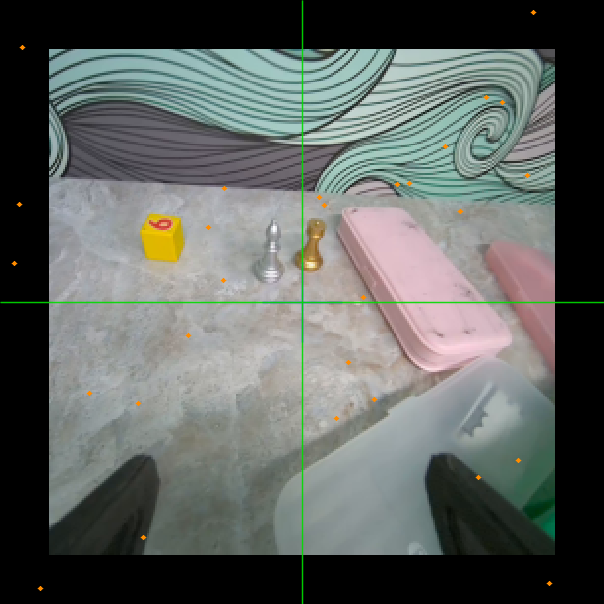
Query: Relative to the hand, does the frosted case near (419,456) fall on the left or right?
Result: For the frosted case near (419,456), it's right.
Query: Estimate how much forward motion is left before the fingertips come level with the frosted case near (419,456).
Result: Approx. 58 mm.
